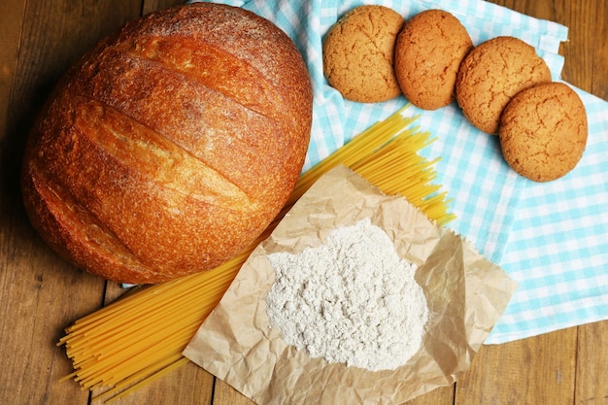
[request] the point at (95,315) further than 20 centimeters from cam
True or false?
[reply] True.
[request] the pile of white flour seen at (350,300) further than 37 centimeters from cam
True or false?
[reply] True.
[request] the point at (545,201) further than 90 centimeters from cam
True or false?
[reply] False.
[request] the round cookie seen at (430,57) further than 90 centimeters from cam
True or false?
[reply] False.
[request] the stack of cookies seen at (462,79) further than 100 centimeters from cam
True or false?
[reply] False.
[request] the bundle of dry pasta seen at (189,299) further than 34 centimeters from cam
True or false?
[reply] True.
